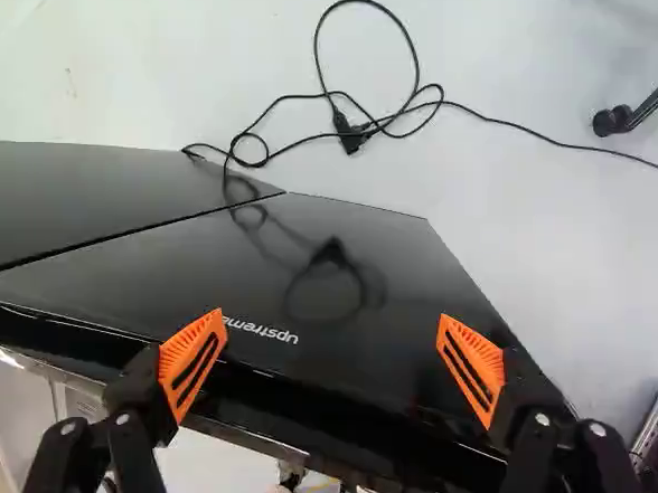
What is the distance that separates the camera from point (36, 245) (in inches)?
9.89

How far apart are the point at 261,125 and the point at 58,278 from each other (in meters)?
0.806

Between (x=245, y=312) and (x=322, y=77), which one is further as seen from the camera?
(x=322, y=77)

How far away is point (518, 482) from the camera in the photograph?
0.077 meters

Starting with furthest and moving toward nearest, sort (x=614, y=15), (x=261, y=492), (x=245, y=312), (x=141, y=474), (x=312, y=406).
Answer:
(x=261, y=492), (x=614, y=15), (x=245, y=312), (x=312, y=406), (x=141, y=474)

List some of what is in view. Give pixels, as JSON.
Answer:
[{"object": "looped cable", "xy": [353, 139]}]

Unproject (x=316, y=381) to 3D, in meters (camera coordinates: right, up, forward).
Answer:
(-0.008, -0.085, 0.162)

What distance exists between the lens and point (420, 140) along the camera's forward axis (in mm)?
823

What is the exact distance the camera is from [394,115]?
0.817 m

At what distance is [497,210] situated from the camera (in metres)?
0.829

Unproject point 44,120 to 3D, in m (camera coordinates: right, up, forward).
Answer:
(-1.142, 0.507, 1.065)

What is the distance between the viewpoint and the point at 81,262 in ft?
0.793

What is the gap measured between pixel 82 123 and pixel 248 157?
2.299 feet

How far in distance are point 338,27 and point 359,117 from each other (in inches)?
9.64

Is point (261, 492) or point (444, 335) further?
point (261, 492)

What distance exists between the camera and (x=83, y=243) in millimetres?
274

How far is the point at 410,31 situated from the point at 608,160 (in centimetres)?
66.2

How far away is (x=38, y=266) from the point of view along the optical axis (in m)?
0.223
